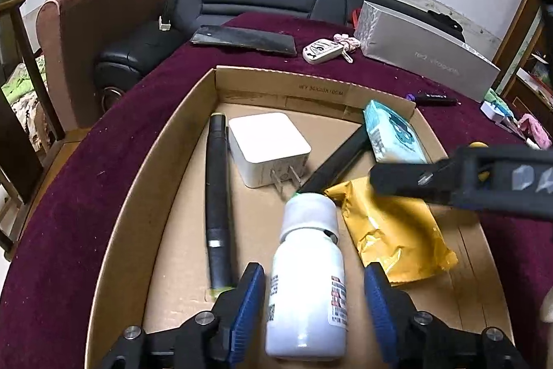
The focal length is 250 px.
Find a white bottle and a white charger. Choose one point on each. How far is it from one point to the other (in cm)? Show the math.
White bottle: pixel (306, 282), depth ≈ 9.8 cm
White charger: pixel (269, 149), depth ≈ 15.0 cm
Gap across the image ≈ 6.8 cm
Depth gap = 15.0 − 9.8 = 5.2 cm
Total distance = √(gap across the image² + depth gap²) = √(6.8² + 5.2²) = 8.6 cm
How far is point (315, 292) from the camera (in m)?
0.10
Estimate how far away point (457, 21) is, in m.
1.15
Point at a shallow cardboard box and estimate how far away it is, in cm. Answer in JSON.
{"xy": [170, 156], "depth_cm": 13.3}
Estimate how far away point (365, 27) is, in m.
0.38
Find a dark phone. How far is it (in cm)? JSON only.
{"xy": [244, 39], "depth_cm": 29.8}
